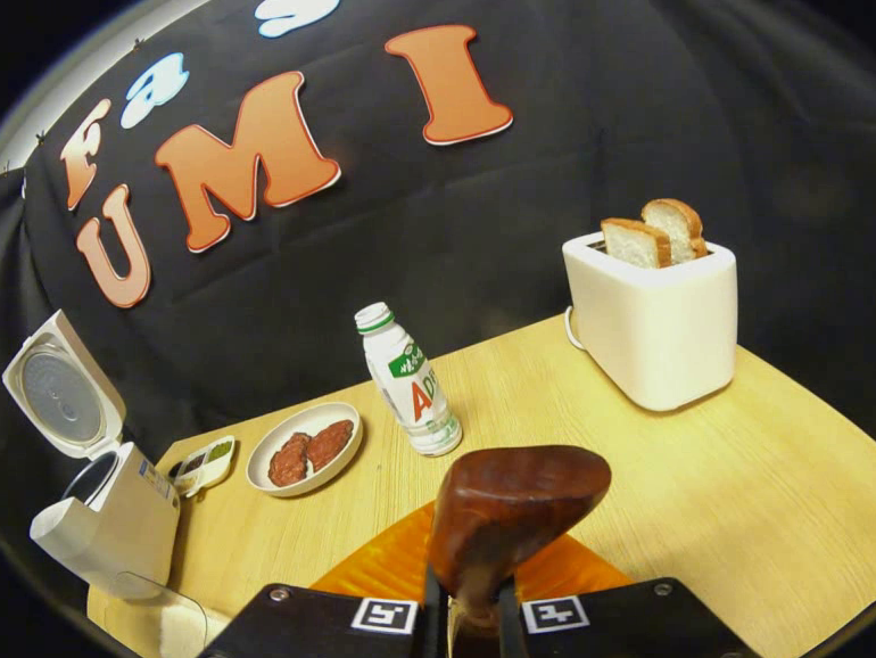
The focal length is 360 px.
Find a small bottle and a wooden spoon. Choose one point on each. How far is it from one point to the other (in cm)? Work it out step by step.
Small bottle: pixel (407, 381), depth ≈ 35.3 cm
Wooden spoon: pixel (518, 504), depth ≈ 6.4 cm
Difference across the image ≈ 6.8 cm
Depth difference = 35.3 - 6.4 = 28.9 cm
Straight-line distance = √(difference across the image² + depth difference²) = √(6.8² + 28.9²) = 29.7 cm
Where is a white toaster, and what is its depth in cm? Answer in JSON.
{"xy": [654, 318], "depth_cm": 27.4}
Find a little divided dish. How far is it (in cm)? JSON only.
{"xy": [204, 465], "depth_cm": 51.6}
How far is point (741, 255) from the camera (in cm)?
57.7
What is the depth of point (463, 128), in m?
0.523
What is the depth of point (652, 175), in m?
0.562
